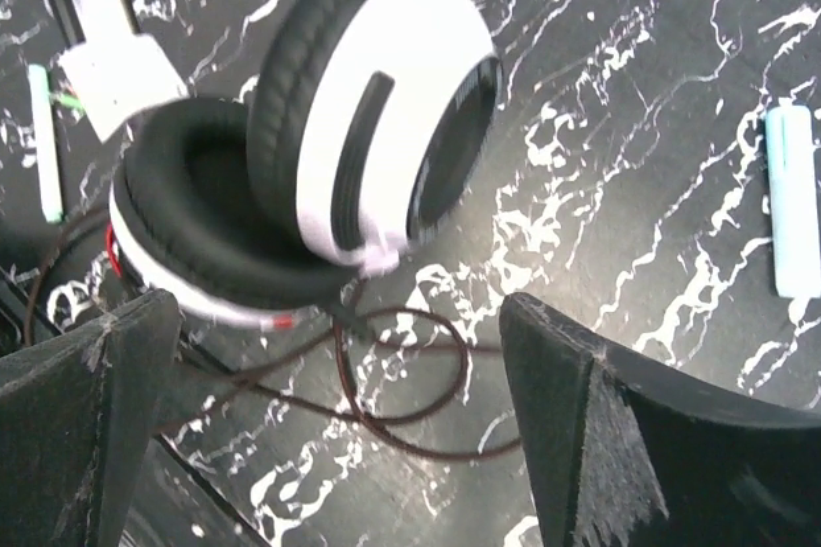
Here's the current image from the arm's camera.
Which side of the ear cup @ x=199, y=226 do I put my fingers on to slide it closer to the gripper, left or right, in the camera view?
left
Where would the black-and-white headphones land, bottom or top, once the image is given a quarter-turn clockwise?
top
